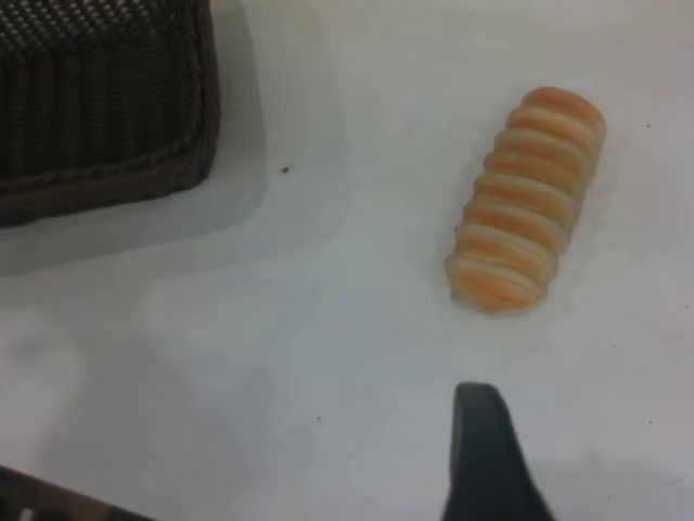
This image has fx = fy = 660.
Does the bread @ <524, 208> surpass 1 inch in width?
yes
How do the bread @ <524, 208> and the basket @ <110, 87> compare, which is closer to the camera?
the bread
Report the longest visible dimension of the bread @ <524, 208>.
5.5 inches
